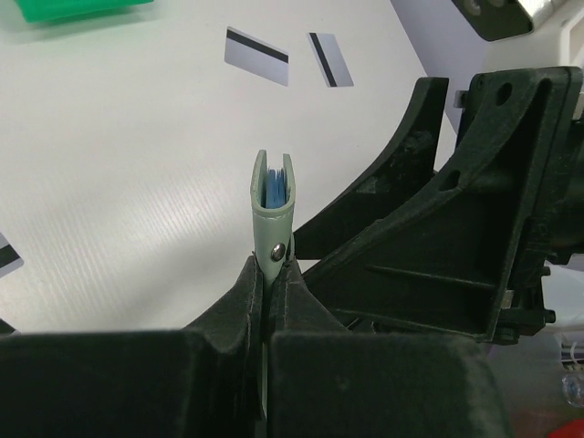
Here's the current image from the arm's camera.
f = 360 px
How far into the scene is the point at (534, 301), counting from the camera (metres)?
0.348 m
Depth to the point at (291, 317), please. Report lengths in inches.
3.4 in
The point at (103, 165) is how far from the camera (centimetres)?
31.6 cm
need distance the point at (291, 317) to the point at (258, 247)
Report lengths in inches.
1.6 in
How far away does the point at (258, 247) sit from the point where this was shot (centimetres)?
12.1 cm
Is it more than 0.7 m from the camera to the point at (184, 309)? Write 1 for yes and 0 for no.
0
